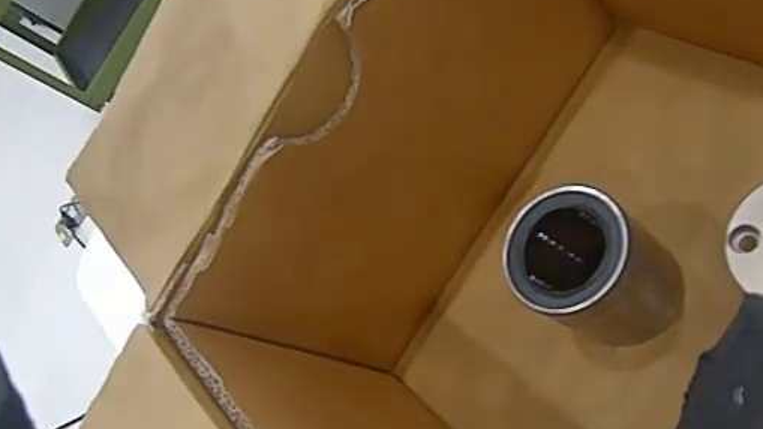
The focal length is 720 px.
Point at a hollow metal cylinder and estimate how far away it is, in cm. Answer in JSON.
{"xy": [580, 263], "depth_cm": 29.2}
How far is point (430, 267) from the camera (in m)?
0.376
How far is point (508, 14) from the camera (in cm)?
31.7
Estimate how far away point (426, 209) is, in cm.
35.2
